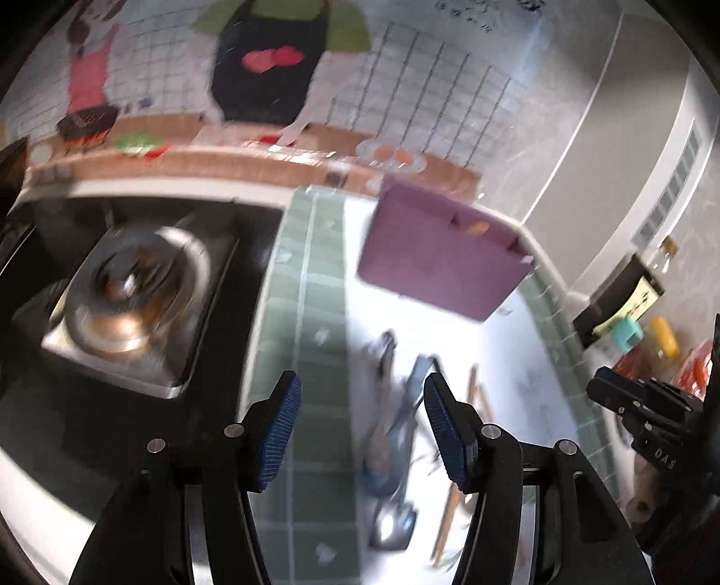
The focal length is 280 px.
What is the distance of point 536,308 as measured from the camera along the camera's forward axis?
40.3 centimetres

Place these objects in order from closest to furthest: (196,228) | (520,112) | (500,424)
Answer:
(500,424) < (196,228) < (520,112)

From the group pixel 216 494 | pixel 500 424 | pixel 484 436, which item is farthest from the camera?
pixel 500 424

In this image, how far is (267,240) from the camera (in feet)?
1.035

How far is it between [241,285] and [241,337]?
6.2 centimetres

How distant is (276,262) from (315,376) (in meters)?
0.137

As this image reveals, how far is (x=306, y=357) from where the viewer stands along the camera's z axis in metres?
0.234

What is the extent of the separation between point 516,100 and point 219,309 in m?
0.524

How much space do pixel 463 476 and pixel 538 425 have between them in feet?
0.894

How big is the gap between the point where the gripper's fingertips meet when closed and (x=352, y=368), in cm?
11.5

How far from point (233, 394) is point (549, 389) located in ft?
1.202

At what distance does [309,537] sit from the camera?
0.451ft

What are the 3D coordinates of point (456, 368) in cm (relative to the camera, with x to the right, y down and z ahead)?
(10.1, 6.9, 27.6)

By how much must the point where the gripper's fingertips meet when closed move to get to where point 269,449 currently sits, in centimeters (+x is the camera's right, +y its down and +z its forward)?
(-2.7, 0.9, -5.9)

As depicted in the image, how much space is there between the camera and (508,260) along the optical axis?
0.260 m

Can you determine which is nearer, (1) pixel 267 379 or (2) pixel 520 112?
(1) pixel 267 379

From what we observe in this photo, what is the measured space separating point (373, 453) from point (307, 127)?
1.411 feet

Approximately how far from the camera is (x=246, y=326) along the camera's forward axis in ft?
0.764

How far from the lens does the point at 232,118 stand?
324mm

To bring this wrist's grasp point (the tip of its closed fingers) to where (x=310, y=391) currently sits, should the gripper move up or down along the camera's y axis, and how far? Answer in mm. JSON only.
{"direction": "down", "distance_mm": 37}

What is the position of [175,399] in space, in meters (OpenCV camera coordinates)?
(-0.143, 0.073, 0.169)

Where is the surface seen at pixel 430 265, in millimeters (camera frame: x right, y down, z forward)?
(73, -40, 282)

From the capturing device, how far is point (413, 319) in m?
0.305

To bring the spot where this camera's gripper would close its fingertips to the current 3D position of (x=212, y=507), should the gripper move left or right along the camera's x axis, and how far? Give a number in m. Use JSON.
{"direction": "left", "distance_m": 0.034}

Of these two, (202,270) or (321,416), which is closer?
(321,416)

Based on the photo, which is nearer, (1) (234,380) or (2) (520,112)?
(1) (234,380)

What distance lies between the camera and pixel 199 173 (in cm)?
37.2
